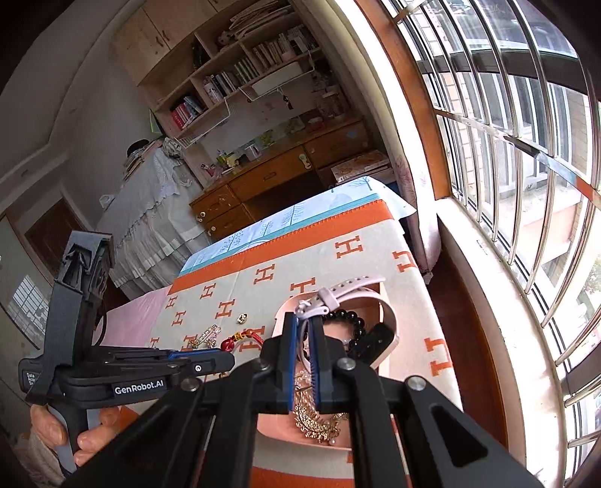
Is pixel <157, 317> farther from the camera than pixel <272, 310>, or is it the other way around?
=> pixel <157, 317>
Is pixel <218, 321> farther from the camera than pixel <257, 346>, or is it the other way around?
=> pixel <218, 321>
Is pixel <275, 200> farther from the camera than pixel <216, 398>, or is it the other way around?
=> pixel <275, 200>
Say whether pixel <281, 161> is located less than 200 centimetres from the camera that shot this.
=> yes
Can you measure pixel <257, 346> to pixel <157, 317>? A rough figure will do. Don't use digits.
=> forty-three centimetres
